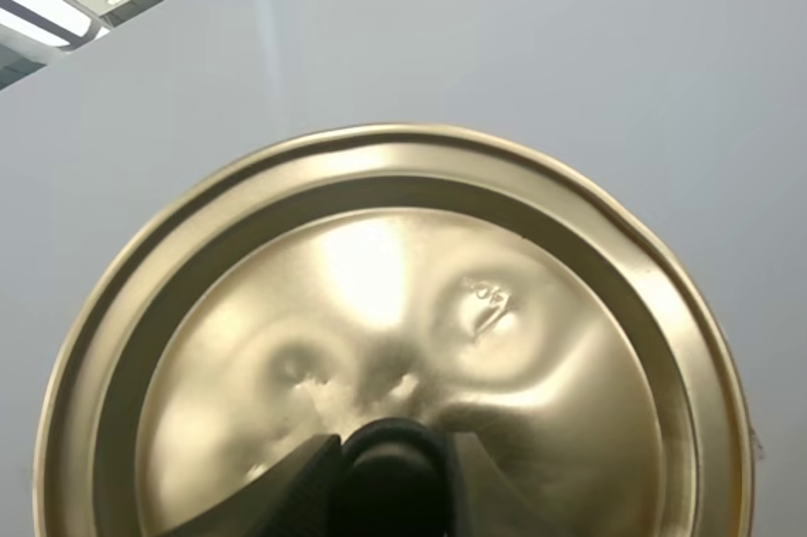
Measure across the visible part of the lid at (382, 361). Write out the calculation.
Actual size ≈ 16.6 cm
Endpoints: (71, 333), (741, 394)
Size in pixels = √((741 − 71)² + (394 − 333)²) = 673 px
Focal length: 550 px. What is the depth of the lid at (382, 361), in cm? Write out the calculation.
Depth = focal length × actual size ÷ size in pixels = 550 × 16.6 ÷ 673 = 13.6 cm
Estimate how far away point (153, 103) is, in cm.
39.7
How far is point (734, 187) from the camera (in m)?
0.41
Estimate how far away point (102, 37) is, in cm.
38.5
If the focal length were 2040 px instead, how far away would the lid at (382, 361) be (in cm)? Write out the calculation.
Depth = focal length × actual size ÷ size in pixels = 2040 × 16.6 ÷ 673 = 50.3 cm
